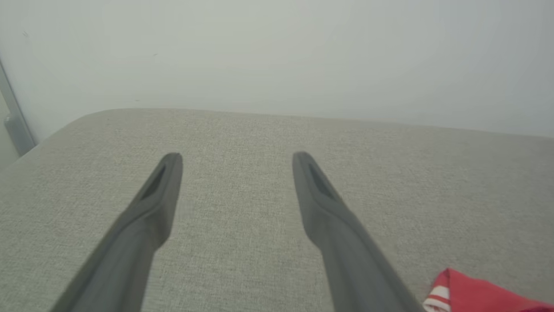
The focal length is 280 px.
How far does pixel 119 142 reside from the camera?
0.354m

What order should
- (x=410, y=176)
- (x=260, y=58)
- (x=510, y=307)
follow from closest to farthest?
(x=510, y=307)
(x=410, y=176)
(x=260, y=58)

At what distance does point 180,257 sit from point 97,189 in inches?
5.27

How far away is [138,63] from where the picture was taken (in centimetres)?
57.9

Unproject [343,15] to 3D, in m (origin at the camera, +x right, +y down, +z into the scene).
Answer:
(0.122, -0.260, 0.514)

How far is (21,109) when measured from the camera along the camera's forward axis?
26.31 inches

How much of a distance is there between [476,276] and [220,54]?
52.5cm

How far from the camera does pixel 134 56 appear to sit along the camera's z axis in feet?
1.876

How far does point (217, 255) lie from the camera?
0.226m

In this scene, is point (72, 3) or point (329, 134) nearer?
point (329, 134)

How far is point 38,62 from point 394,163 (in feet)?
2.569

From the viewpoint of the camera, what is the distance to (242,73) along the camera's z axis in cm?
58.3

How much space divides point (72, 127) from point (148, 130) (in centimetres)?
13.5

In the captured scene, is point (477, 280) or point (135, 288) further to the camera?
point (477, 280)

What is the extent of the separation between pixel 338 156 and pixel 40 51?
706 millimetres

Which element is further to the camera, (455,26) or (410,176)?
(455,26)

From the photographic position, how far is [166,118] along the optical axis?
42.6 cm

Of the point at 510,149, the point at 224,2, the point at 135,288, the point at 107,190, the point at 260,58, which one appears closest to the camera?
the point at 135,288

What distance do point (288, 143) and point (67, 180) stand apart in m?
0.267

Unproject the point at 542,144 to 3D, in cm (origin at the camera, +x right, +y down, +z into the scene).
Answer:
(38.4, -1.7, 42.6)

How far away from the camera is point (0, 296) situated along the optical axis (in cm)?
18.4

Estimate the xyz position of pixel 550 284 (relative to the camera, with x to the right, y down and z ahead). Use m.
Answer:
(0.212, 0.100, 0.229)

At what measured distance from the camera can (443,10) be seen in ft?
1.653
